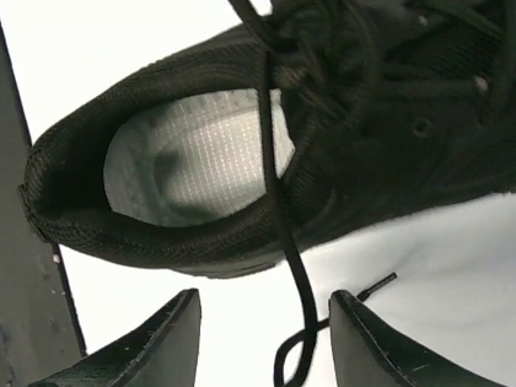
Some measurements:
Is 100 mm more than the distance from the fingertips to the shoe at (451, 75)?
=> yes
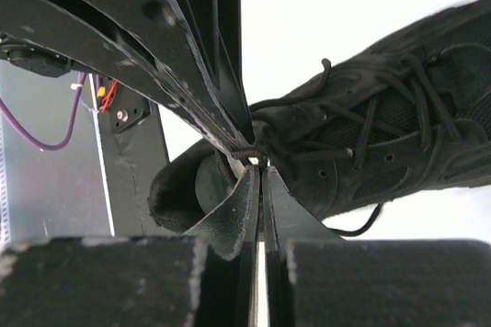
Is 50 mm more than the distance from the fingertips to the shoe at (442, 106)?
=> no
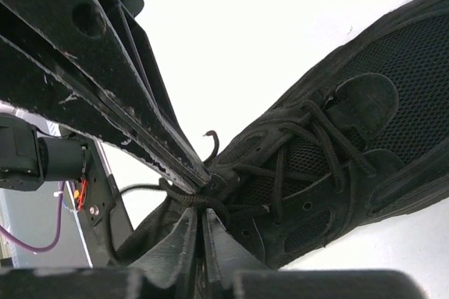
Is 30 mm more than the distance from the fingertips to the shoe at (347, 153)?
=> no
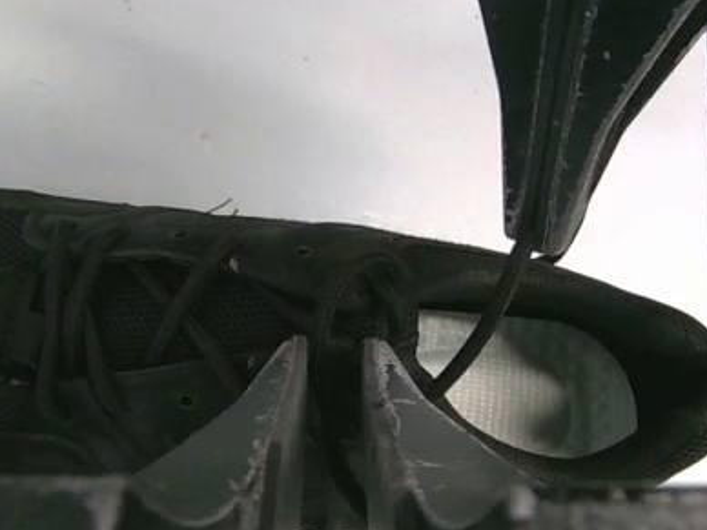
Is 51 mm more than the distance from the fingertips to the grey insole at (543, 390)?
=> no
